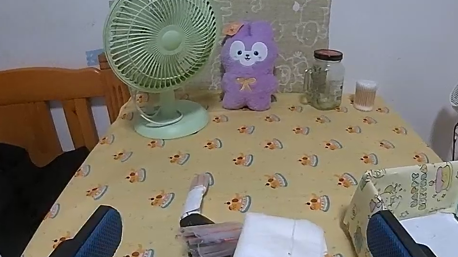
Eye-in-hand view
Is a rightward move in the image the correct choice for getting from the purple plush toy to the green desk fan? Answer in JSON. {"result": "no"}
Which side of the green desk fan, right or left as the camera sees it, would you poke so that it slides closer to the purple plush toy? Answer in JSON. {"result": "left"}
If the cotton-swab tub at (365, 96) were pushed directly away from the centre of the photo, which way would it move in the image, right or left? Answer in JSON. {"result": "right"}
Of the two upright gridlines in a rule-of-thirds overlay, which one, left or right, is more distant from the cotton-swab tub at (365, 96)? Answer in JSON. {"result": "left"}
